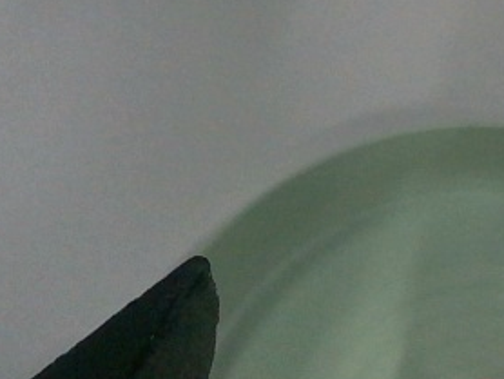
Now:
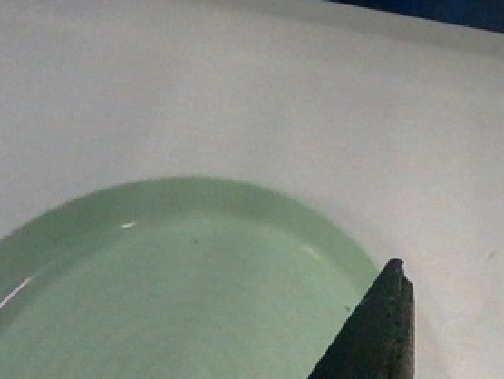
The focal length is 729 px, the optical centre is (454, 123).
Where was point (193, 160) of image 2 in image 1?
[502, 75]
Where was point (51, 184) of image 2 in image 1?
[305, 85]
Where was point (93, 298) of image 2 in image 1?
[371, 296]
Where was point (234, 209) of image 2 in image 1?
out of view
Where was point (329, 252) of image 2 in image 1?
out of view
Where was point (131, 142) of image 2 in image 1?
[414, 31]
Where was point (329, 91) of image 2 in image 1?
out of view
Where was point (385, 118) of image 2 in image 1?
out of view
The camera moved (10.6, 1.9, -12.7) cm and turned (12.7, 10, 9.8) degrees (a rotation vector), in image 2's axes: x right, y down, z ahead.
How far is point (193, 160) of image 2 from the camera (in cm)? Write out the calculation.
In image 1: (502, 75)
Lens distortion: small
Corrected for the turn = (502, 75) rotated by (-12.7, -10, -9.8) degrees = (379, 241)
Shift in x = 379 - 193 = 186 px
Pixels from centre = 379 - 454 = -75 px
Depth = (focal length * move right - pixels from centre * move ahead) / shift = (729 * 10.6 - (-75) * (-12.7)) / 186 = (7727.4 - 952.5) / 186 = 6774.9 / 186 = 36.4 cm
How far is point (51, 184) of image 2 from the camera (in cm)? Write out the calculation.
In image 1: (305, 85)
Lens distortion: small
Corrected for the turn = (305, 85) rotated by (-12.7, -10, -9.8) degrees = (172, 289)
Shift in x = 172 - 51 = 121 px
Pixels from centre = 172 - 454 = -282 px
Depth = (focal length * move right - pixels from centre * move ahead) / shift = (729 * 10.6 - (-282) * (-12.7)) / 121 = (7727.4 - 3581.4) / 121 = 4146 / 121 = 34.3 cm
